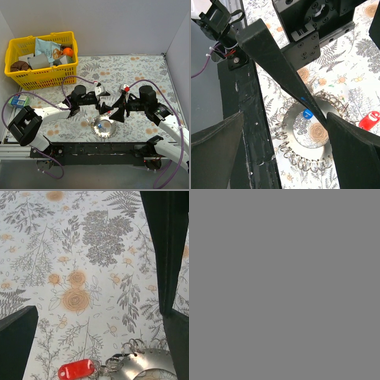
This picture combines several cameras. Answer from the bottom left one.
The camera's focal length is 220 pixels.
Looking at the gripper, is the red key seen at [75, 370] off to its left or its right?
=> Left for the red key seen at [75, 370].
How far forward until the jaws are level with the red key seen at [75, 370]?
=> 0.5 in along the approach axis.
